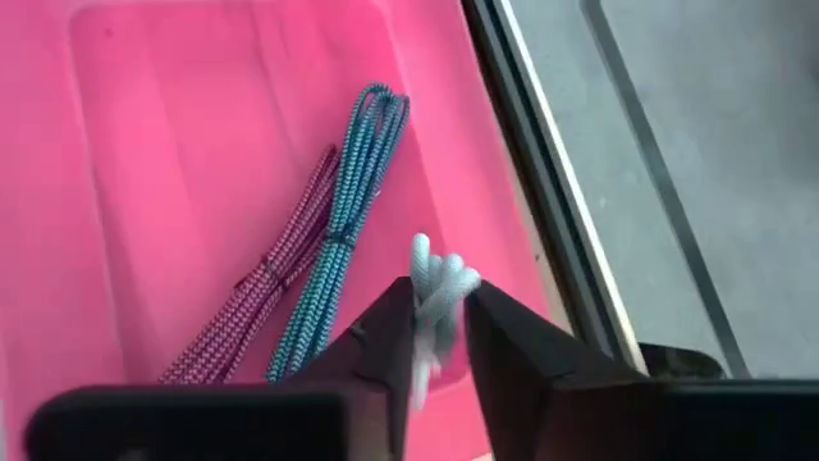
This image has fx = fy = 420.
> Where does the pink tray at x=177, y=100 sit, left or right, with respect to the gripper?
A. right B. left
B
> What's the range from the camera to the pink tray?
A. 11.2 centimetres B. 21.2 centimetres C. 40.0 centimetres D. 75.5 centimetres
B
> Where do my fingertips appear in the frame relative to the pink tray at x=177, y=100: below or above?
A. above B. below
B
